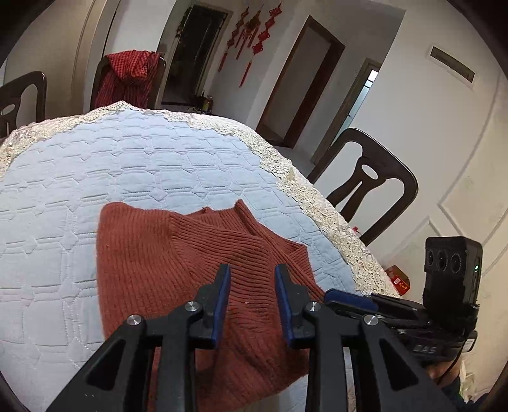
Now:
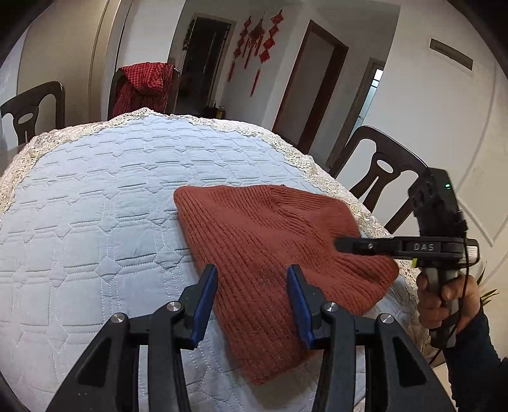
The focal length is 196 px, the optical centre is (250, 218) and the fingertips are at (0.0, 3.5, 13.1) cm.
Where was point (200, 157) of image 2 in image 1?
[168, 161]
